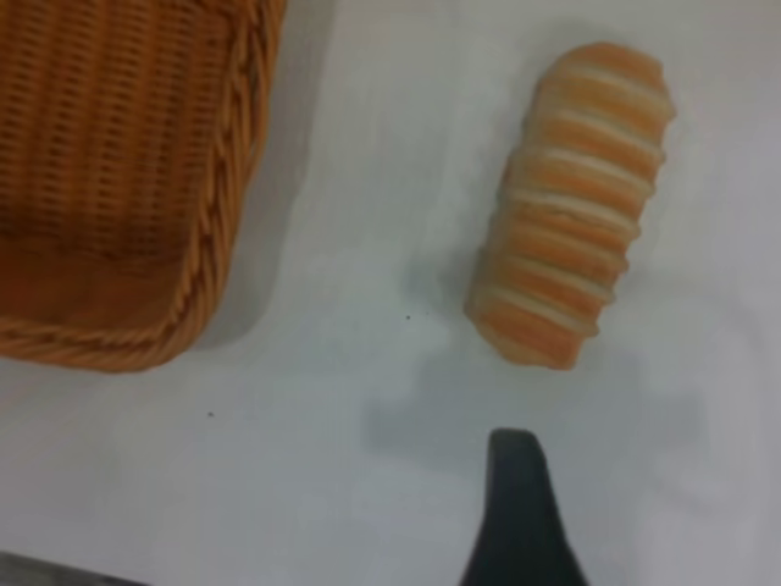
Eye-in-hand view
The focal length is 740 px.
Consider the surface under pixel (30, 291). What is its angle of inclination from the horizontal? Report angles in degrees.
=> 71°
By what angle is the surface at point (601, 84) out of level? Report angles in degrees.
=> 5°
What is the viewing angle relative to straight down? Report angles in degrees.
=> 2°
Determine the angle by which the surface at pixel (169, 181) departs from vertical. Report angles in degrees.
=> 88°
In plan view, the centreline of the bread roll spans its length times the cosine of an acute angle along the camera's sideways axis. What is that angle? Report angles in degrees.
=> 69°
